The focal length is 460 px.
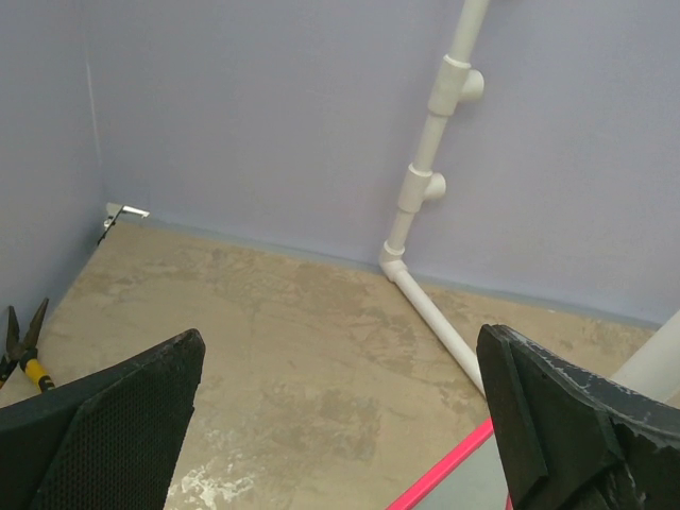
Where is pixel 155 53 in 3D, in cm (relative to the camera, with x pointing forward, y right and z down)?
(55.3, -21.6, -23.7)

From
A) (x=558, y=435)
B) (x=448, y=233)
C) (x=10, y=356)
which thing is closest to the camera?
(x=558, y=435)

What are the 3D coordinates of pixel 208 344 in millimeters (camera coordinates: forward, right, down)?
(139, -39, 27)

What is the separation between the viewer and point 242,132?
611 mm

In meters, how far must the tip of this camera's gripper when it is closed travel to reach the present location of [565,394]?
0.07

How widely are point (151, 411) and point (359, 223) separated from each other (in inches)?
23.61

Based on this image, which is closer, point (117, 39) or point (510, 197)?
point (117, 39)

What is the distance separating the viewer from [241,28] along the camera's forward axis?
1.730ft

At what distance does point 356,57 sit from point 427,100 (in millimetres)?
101

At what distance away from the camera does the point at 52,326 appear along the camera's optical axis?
1.753ft

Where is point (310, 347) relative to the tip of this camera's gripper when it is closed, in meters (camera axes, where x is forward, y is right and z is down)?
(0.439, -0.039, 0.093)

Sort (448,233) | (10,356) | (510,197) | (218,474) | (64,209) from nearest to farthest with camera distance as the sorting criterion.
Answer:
(218,474), (10,356), (64,209), (510,197), (448,233)

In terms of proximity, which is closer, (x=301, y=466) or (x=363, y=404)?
(x=301, y=466)

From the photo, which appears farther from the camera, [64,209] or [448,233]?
[448,233]

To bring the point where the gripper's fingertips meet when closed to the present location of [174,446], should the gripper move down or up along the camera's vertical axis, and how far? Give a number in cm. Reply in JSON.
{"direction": "down", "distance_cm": 2.3}

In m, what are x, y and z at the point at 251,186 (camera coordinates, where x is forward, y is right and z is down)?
(0.665, -0.125, -0.098)

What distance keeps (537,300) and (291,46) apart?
21.89 inches

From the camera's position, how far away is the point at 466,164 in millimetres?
621

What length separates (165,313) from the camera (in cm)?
57.9

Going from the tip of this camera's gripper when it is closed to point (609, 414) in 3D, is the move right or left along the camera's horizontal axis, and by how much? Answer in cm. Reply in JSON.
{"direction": "right", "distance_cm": 4.1}

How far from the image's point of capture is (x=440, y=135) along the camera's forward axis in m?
0.57

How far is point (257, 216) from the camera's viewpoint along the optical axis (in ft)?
2.29

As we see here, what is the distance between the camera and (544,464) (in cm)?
9.2

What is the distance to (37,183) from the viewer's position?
1.700ft

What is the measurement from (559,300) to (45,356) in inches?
29.49

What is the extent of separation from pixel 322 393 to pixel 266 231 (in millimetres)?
281

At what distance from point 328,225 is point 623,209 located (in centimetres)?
44.2
